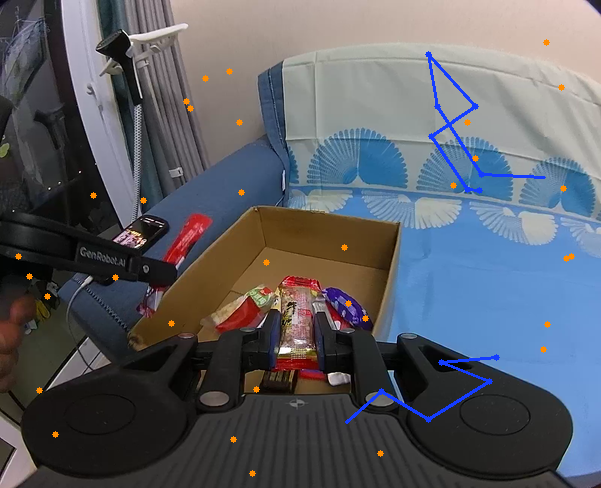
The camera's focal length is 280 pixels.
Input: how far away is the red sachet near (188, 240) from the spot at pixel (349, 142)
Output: around 0.567 m
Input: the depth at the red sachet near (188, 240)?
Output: around 0.227 m
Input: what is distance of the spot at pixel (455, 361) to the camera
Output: around 0.070 m
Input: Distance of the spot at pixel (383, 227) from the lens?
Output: around 0.430 m
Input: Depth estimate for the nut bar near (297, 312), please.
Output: around 0.140 m
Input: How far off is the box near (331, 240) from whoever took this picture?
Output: around 0.494 m
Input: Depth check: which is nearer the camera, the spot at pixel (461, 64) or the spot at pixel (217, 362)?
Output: the spot at pixel (217, 362)
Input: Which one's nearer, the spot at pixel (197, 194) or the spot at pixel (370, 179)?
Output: the spot at pixel (197, 194)
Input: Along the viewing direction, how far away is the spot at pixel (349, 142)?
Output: around 0.673 m
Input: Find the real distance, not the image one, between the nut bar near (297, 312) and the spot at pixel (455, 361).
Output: around 0.084 m
